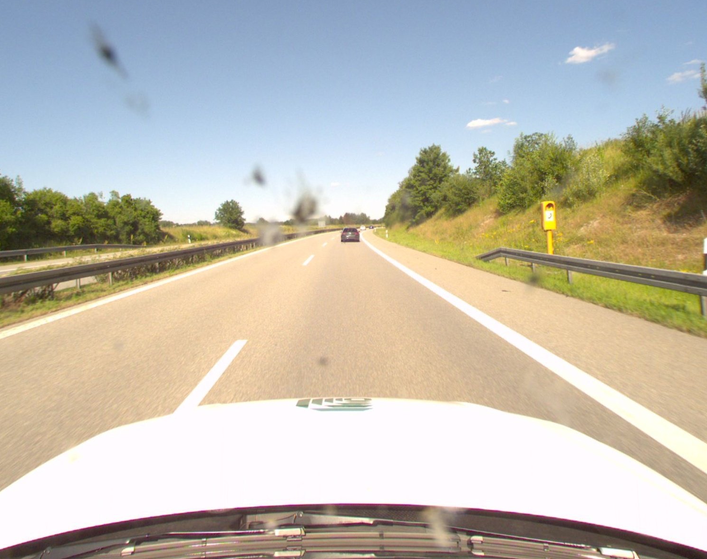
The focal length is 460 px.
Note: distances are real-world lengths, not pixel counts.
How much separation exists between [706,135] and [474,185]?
3142 cm

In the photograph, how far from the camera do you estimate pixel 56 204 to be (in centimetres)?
3787

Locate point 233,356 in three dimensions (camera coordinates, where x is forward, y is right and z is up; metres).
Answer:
(5.56, -1.45, -0.88)

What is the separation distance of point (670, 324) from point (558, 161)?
2364cm

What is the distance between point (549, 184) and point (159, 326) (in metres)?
24.1

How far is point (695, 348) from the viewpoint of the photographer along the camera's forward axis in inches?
231

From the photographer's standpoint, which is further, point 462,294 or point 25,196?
point 25,196

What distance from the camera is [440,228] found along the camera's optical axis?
47010 mm

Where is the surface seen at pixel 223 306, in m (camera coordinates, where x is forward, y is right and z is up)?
(8.92, -2.55, -0.50)

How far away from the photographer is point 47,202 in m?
37.5

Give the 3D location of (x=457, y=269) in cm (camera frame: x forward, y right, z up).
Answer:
(1579, 342, 39)

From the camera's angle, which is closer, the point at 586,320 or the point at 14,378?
the point at 14,378

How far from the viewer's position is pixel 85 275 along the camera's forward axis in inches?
411

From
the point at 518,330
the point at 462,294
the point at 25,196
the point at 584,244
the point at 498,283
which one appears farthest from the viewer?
the point at 25,196

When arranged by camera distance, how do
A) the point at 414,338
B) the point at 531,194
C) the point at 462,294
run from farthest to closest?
the point at 531,194 → the point at 462,294 → the point at 414,338

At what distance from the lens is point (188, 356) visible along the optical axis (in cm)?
552

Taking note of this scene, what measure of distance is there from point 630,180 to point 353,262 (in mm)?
13082

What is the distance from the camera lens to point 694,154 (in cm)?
1668

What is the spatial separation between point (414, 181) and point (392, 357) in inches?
2328

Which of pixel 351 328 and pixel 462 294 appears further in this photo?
pixel 462 294

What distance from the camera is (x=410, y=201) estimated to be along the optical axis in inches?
2542

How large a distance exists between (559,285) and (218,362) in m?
8.09

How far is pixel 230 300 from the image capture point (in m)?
9.72
